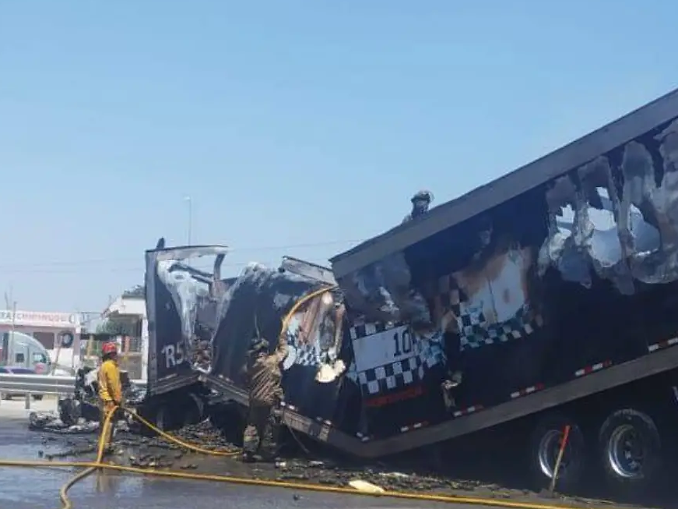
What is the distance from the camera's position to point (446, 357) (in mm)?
15229

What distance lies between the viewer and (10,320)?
69977 millimetres

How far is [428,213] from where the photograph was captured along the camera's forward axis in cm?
1540

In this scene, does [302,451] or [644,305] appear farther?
[302,451]

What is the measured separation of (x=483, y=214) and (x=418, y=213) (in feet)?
5.33

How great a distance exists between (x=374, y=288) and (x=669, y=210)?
4.16 metres

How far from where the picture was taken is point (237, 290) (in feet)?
62.2

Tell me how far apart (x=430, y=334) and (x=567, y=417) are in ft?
6.47

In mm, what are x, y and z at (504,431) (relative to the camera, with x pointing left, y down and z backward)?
(-1922, 2079, -15185)

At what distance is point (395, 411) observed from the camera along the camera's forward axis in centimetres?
1586

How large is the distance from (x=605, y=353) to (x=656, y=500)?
5.17 feet

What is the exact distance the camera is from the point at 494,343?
14676 millimetres

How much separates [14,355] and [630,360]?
41272 mm

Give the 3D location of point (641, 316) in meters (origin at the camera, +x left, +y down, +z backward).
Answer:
(-3.01, 0.63, -13.20)

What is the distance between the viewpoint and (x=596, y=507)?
13.3 meters

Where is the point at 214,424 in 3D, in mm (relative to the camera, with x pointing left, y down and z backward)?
(1936, 2652, -19685)

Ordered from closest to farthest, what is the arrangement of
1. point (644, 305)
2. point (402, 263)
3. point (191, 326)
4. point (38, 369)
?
point (644, 305) → point (402, 263) → point (191, 326) → point (38, 369)

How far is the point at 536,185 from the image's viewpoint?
1418 centimetres

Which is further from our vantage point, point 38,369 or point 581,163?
point 38,369

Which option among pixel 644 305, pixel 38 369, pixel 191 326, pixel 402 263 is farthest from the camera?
pixel 38 369

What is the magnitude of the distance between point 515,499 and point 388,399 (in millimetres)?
2593

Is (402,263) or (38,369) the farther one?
(38,369)

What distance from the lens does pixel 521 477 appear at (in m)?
15.6
